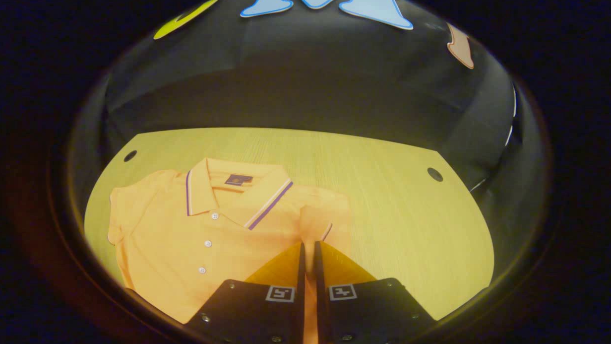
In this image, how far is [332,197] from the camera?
9.00 inches

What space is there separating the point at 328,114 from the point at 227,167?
0.824 ft

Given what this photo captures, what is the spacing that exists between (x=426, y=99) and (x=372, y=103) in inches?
6.50

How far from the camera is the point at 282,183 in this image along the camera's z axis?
23.8 centimetres

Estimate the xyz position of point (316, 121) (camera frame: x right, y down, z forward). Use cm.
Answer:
(2.5, -13.5, 35.9)

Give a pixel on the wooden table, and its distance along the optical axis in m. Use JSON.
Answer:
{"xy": [397, 207], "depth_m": 0.220}

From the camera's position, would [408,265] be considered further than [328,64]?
No

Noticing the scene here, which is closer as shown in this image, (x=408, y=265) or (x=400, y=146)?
(x=408, y=265)

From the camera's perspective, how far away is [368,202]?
22.5cm

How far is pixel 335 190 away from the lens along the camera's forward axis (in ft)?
0.79

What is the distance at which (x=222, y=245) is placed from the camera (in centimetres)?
14.7

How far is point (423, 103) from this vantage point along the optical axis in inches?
11.39

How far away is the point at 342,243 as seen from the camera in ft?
0.56

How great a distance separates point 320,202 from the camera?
8.71 inches

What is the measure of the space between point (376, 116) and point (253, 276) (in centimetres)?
40.8

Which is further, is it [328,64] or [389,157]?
[389,157]

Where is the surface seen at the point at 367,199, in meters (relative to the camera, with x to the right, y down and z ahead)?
(0.096, 0.048, 0.229)

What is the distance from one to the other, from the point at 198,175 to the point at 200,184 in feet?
0.07

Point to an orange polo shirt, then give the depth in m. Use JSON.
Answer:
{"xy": [198, 227], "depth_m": 0.156}
